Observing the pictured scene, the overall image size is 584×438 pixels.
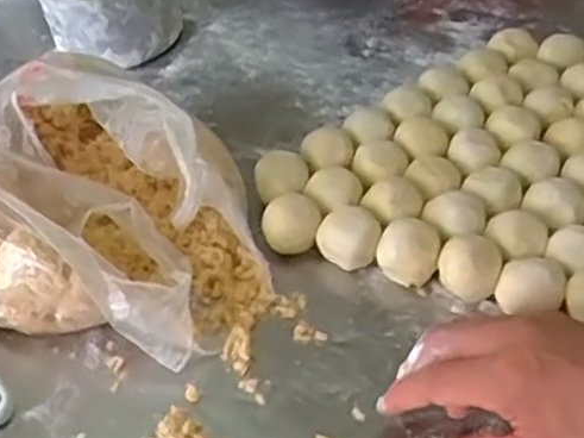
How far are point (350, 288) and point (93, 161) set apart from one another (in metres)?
0.229

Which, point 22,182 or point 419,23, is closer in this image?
point 22,182

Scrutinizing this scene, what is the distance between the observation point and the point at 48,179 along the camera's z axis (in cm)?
54.6

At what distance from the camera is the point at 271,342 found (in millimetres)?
536

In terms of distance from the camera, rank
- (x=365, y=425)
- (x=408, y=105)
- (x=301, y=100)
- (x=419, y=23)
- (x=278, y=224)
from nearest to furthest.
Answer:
(x=365, y=425)
(x=278, y=224)
(x=408, y=105)
(x=301, y=100)
(x=419, y=23)

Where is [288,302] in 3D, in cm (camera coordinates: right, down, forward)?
(-0.3, 5.9, 55.4)

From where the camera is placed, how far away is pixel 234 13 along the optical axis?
836 mm

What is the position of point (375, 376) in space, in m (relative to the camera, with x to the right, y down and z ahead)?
(0.054, 0.102, 0.515)

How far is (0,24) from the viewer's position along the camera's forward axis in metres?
0.855

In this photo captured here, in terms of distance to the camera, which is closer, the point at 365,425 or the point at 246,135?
the point at 365,425

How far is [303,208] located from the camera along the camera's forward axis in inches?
22.67

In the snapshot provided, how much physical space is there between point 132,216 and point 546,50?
1.246ft

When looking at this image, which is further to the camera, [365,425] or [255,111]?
[255,111]

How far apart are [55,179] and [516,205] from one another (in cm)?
33.2

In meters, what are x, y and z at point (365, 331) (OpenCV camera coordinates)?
(0.050, 0.076, 0.537)

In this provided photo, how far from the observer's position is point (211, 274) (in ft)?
1.832

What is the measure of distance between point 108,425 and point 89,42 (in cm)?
40.2

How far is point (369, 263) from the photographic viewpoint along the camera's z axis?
56.8 centimetres

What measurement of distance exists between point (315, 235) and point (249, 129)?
0.161 metres

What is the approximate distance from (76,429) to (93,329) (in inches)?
2.91

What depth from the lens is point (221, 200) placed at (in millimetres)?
565

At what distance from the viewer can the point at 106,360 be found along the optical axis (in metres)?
0.534

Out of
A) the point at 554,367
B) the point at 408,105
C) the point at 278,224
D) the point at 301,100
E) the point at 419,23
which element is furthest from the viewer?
the point at 419,23
